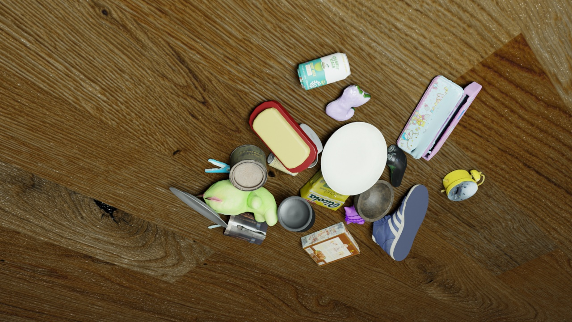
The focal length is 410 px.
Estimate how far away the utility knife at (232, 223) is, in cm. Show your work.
Edge pixels: (208, 226), (260, 226)
Real span across the view ≈ 15.0 cm
Span in the image = 260 - 208 = 52 px
Distance = focal length · real span / span in the image = 410 · 15.0 / 52 = 118.3 cm
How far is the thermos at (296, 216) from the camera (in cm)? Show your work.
Edge pixels: (277, 213), (315, 213)
Real span across the view ≈ 10.1 cm
Span in the image = 315 - 277 = 38 px
Distance = focal length · real span / span in the image = 410 · 10.1 / 38 = 109.0 cm
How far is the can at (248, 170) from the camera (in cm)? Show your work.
Edge pixels: (248, 144), (248, 191)
Real span across the view ≈ 11.2 cm
Span in the image = 191 - 144 = 47 px
Distance = focal length · real span / span in the image = 410 · 11.2 / 47 = 97.7 cm
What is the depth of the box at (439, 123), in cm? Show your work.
Edge pixels: (473, 82), (422, 158)
Real span across the view ≈ 21.9 cm
Span in the image = √((473 - 422)² + (158 - 82)²) = 92 px
Distance = focal length · real span / span in the image = 410 · 21.9 / 92 = 97.6 cm
